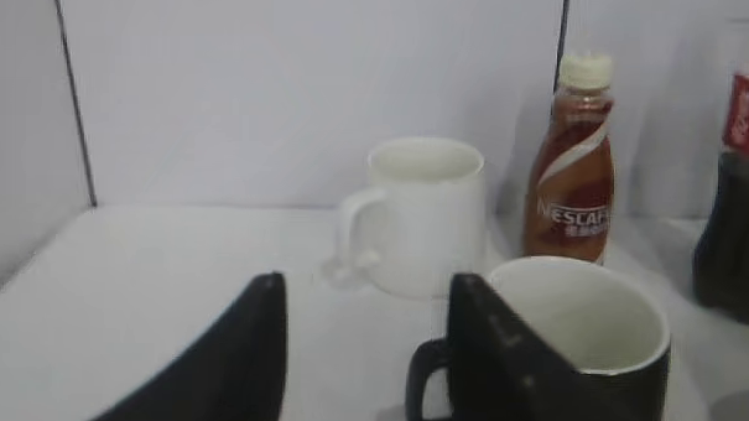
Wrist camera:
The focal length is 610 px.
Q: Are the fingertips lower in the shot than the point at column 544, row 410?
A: no
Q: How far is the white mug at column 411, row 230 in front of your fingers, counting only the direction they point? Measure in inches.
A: 10.5 in
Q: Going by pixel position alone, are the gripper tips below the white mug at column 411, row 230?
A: yes
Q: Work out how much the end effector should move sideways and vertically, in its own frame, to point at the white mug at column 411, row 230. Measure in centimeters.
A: 3.5 cm to the right; 12.0 cm down
